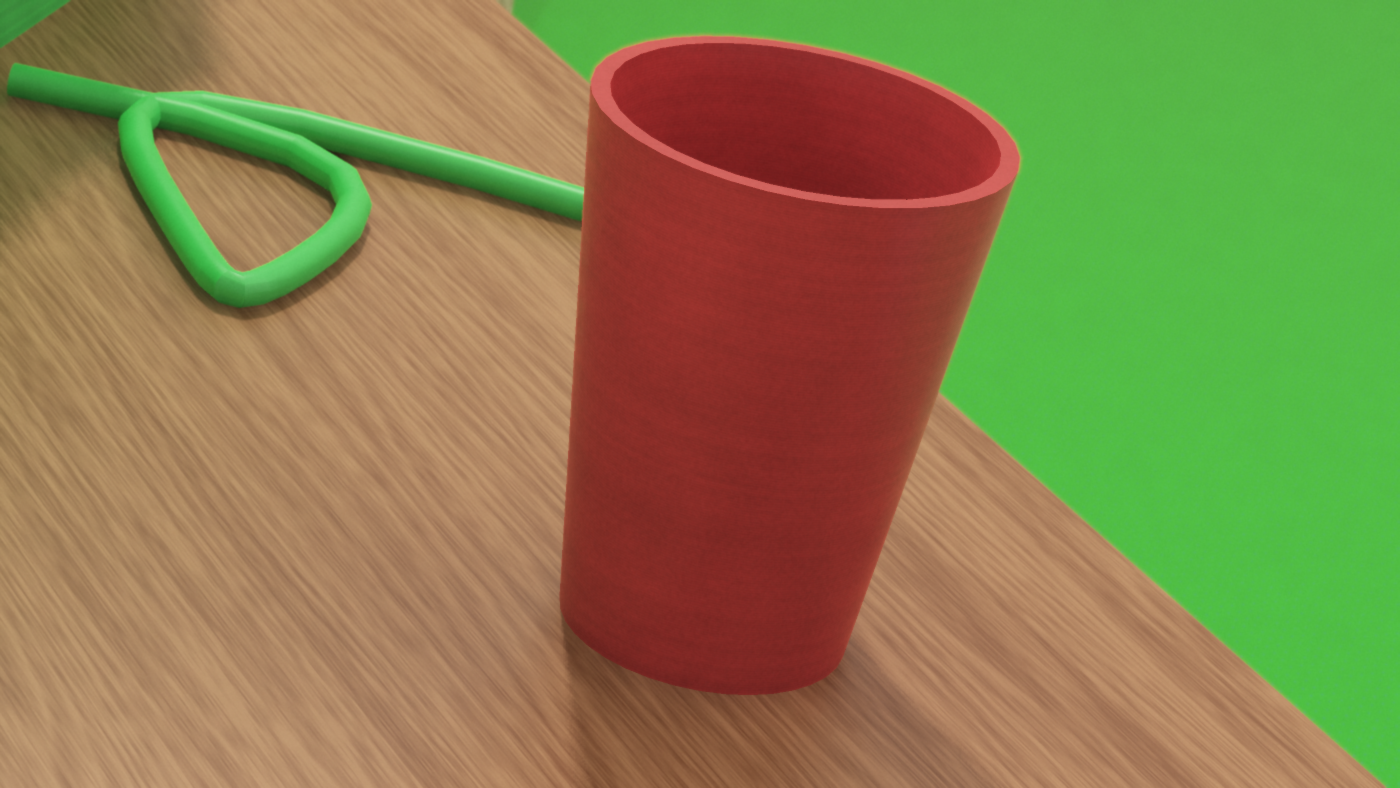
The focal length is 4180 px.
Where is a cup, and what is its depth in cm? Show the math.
Position in the image: (759, 345)
Opposite edges: (770, 693), (809, 45)
Span in pixels = √((809 − 770)² + (693 − 45)²) = 649 px
Actual span ≈ 10.2 cm
Distance = focal length × actual span ÷ span in pixels = 4180 × 10.2 ÷ 649 = 65.7 cm
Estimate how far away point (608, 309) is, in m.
0.630
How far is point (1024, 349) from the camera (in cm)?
280.0
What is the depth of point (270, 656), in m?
0.634
